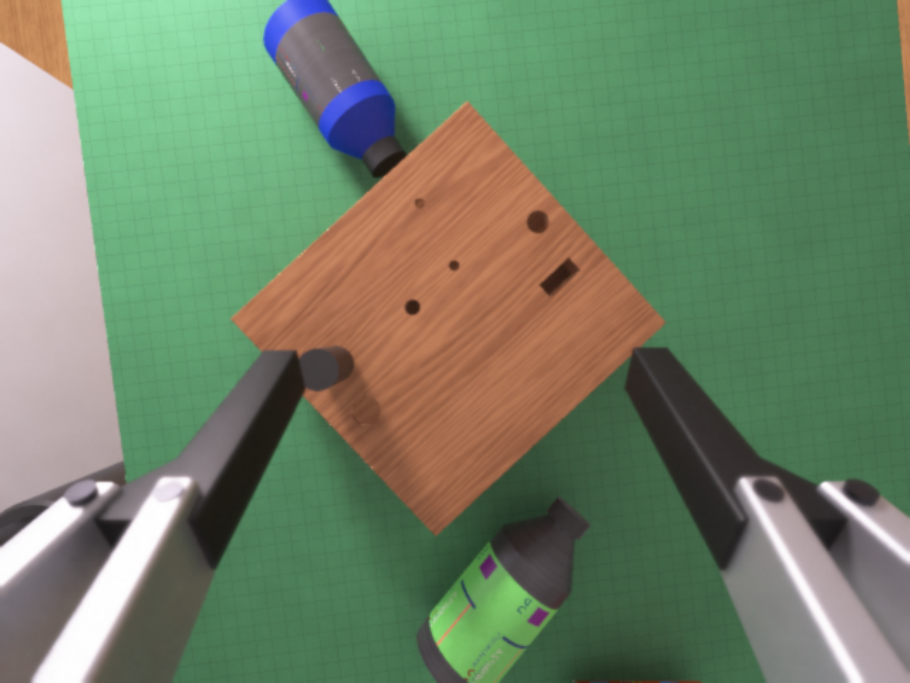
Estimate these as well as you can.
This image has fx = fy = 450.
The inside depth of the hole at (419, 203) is 3 mm.
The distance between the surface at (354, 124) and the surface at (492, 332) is 171 mm.
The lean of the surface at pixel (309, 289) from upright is 90 degrees.
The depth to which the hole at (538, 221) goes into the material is 10 mm.
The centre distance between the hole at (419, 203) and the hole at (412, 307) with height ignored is 65 mm.
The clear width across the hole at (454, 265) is 7 mm.
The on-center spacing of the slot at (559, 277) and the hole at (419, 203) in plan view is 100 mm.
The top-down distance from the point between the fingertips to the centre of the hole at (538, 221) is 97 mm.
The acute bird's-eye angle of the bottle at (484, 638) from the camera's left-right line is 51 degrees.
